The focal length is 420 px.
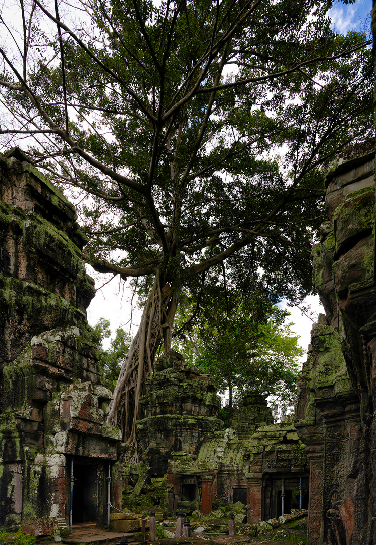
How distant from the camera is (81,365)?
23.3 ft

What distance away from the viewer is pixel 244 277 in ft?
49.0

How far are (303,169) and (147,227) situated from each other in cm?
591

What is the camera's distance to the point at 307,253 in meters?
12.5

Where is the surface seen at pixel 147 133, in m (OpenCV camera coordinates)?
(-1.10, -3.79, 11.52)

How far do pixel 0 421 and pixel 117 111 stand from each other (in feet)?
30.0

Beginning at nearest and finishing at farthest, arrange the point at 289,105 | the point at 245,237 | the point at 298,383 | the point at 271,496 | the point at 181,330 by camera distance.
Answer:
the point at 298,383 < the point at 271,496 < the point at 289,105 < the point at 245,237 < the point at 181,330

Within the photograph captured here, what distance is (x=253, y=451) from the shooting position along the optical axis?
8555mm

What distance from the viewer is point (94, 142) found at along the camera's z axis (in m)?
12.2

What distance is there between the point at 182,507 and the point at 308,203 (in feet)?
28.8

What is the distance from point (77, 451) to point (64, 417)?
21.1 inches

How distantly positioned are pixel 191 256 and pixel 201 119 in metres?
4.38

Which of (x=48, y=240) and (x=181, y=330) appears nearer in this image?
(x=48, y=240)

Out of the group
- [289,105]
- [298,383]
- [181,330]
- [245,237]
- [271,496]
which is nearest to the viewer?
[298,383]

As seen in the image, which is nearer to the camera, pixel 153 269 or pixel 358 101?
pixel 358 101

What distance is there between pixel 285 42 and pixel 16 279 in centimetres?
721

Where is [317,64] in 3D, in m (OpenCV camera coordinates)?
(3.05, -4.88, 9.92)

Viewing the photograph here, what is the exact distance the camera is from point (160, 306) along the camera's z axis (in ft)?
46.9

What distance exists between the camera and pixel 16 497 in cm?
539

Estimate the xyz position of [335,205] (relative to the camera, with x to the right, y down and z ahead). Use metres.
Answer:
(1.20, -0.55, 3.44)

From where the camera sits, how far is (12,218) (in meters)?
7.05

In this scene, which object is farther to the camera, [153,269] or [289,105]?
[153,269]

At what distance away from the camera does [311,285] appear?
13.4m
